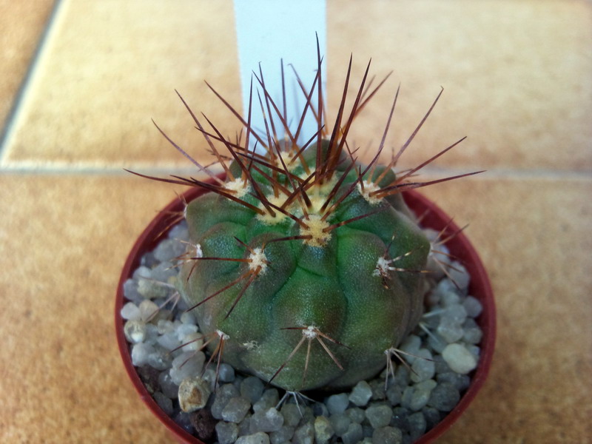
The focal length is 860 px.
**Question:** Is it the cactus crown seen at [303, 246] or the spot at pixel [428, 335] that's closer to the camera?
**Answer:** cactus crown seen at [303, 246]

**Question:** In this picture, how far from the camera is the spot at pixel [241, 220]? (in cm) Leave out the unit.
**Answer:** 14.1

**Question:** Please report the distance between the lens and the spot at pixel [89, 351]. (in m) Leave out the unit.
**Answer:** 0.180

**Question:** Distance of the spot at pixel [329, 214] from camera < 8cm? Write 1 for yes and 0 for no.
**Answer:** 0

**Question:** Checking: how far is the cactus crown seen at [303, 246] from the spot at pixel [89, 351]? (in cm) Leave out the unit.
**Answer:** 7.0

